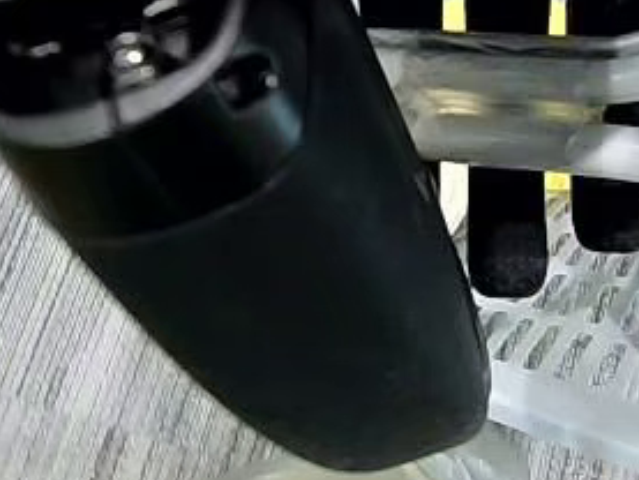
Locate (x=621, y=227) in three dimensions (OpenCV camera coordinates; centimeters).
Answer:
(5.7, -0.2, 12.5)

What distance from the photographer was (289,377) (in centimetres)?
7.1

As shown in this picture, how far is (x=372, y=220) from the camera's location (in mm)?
64

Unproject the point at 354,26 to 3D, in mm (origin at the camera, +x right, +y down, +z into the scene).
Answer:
(3, -20, 63)

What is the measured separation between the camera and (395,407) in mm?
78

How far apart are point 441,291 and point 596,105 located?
5.0 cm

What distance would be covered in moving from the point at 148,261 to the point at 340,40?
2.4cm

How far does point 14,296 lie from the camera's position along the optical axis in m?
0.679

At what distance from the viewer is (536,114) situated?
0.106 meters

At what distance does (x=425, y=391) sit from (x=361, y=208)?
0.087ft

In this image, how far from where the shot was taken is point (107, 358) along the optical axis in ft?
2.153

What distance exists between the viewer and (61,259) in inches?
26.60

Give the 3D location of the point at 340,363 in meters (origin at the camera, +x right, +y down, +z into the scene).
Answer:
(0.002, 0.012, 0.071)

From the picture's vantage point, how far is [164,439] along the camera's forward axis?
2.095 ft

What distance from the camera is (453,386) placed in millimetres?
80

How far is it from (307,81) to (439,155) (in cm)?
6.0

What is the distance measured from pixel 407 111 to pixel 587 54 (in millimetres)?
30
